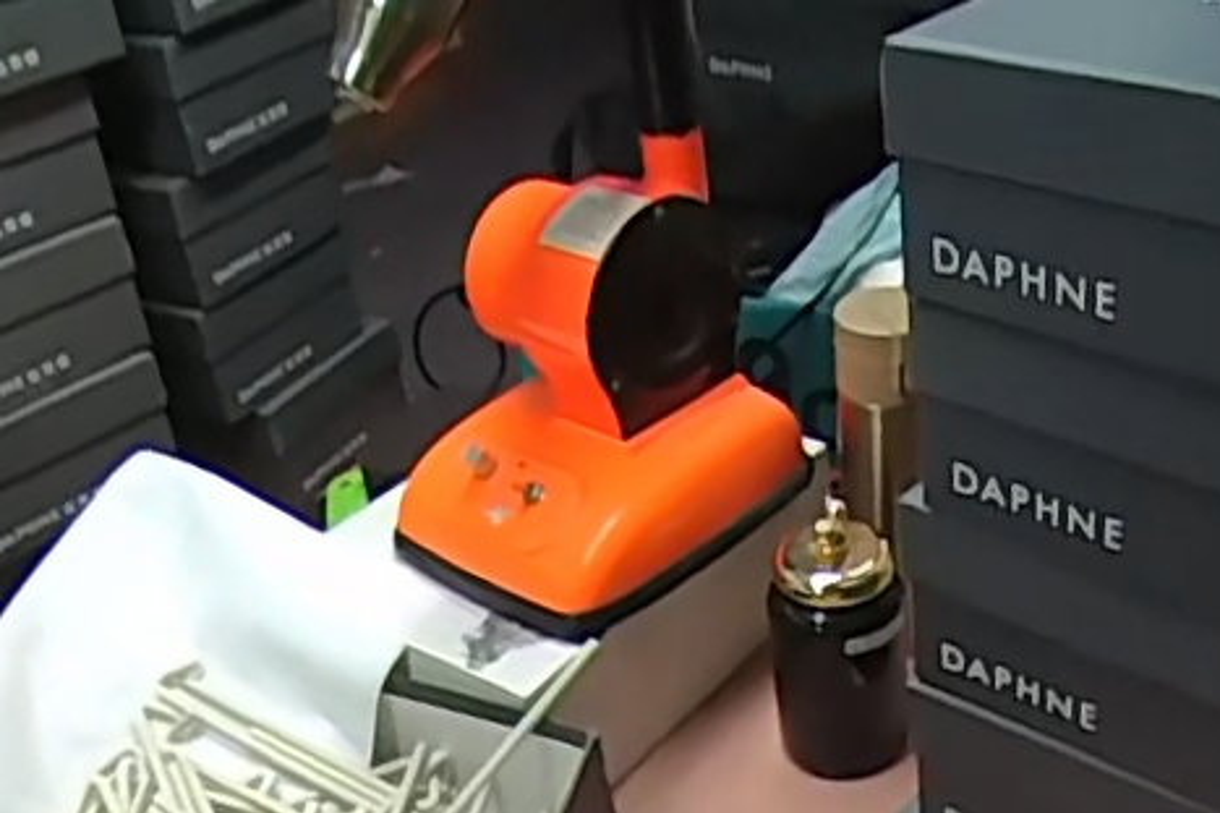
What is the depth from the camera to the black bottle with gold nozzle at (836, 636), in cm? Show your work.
Edges: (831, 492), (840, 780)
Physical size parallel to the image plane ≈ 16.7 cm
Apparent size = sqrt((840 - 831)^2 + (780 - 492)^2) = 288 px
Focal length ≈ 1490 px
Depth = focal length * physical size / apparent size = 1490 * 16.7 / 288 = 86.4 cm
